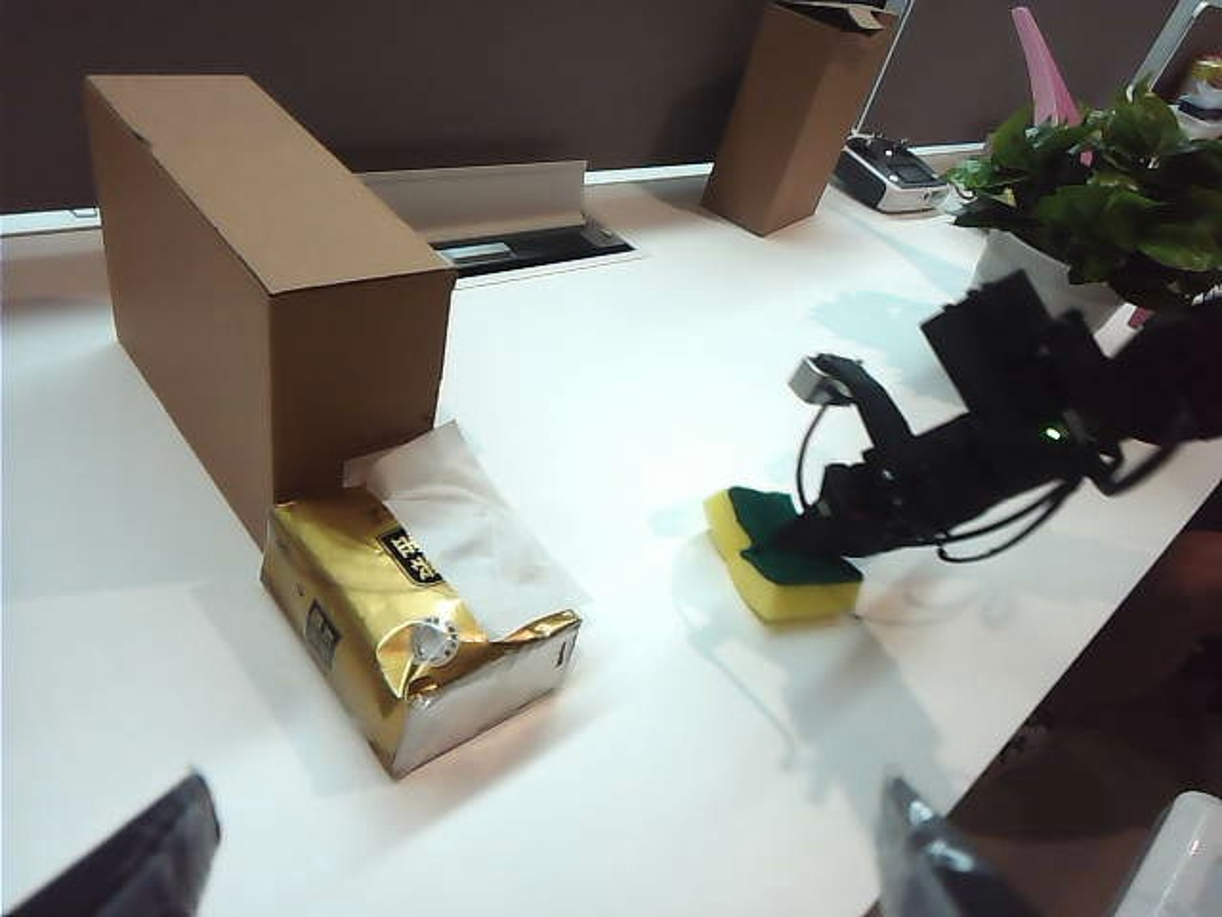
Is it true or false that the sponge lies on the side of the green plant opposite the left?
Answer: false
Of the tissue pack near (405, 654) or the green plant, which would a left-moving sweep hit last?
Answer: the tissue pack
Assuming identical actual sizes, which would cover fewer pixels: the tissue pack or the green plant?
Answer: the green plant
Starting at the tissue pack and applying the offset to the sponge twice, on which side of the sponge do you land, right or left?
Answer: right
